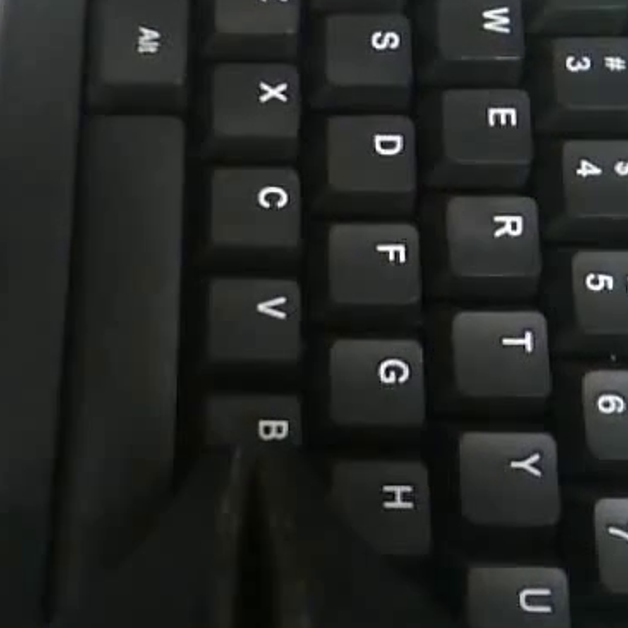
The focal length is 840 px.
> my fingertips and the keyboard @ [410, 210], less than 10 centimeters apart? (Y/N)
Y.
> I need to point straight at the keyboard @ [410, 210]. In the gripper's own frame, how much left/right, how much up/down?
Right: 2.7 centimeters, then up: 4.1 centimeters.
